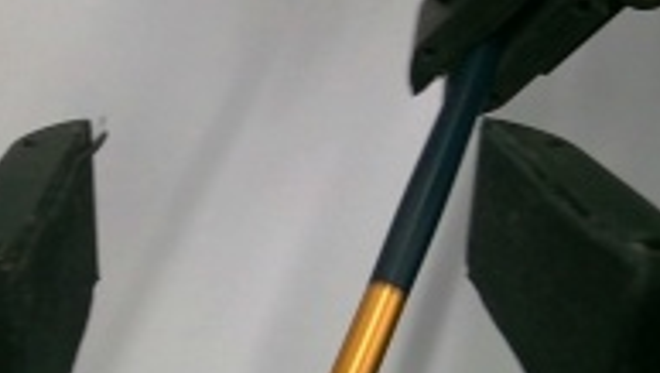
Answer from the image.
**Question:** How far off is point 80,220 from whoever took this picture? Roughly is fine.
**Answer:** 89 millimetres.

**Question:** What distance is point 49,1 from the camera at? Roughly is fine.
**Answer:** 249 millimetres.

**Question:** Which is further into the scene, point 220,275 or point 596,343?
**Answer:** Point 220,275.

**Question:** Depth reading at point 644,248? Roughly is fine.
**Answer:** 76 millimetres.

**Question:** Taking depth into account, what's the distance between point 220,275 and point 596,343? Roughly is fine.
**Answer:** 155 millimetres.

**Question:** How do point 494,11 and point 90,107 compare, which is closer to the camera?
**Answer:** Point 494,11.

